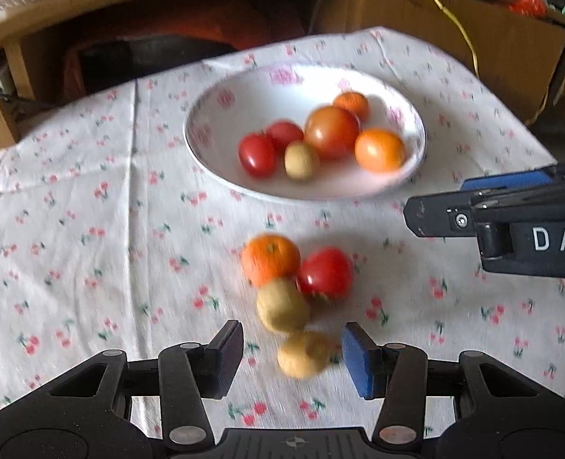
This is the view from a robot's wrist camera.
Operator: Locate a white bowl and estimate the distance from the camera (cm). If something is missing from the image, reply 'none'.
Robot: column 220, row 117, 28.3 cm
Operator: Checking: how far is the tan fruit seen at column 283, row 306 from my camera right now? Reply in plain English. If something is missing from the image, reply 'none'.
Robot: Roughly 17.4 cm.
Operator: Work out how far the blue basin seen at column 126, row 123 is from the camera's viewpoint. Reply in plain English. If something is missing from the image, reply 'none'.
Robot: none
